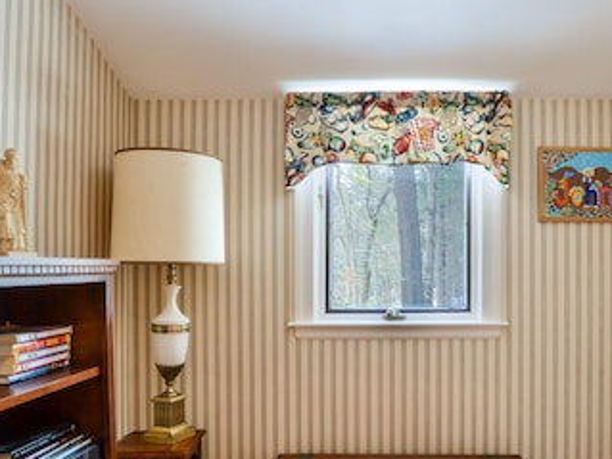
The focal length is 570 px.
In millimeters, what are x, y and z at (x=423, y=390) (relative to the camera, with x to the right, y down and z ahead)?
(555, 759, 2569)

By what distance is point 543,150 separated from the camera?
2.54 meters

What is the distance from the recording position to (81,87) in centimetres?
249

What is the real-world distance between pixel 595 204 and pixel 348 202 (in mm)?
1168

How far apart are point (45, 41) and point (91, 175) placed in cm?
54

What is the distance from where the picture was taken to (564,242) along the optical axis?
8.23ft

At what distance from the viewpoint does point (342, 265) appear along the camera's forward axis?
2748mm

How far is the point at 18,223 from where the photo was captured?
5.85ft

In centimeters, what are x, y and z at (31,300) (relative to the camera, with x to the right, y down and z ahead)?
(-84, 23, 193)

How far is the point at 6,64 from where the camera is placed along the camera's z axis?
209 centimetres

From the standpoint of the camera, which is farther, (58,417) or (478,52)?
(478,52)

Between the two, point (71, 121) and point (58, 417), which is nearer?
point (58, 417)

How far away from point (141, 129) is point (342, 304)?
1.26 meters

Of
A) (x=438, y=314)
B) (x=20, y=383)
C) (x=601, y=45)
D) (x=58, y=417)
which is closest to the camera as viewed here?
(x=20, y=383)

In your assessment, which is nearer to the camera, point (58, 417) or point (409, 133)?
point (58, 417)

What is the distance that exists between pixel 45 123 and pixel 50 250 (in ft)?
1.53

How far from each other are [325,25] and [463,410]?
1.79 meters

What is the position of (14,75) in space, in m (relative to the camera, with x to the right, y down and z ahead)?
(-0.96, -0.51, 2.13)

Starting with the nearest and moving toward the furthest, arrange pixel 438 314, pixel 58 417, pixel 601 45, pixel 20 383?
pixel 20 383 < pixel 58 417 < pixel 601 45 < pixel 438 314

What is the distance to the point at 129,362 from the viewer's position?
276 centimetres

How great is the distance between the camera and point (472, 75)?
8.15 feet

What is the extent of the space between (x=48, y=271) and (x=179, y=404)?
109 centimetres

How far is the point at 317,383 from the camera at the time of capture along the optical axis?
2648 mm
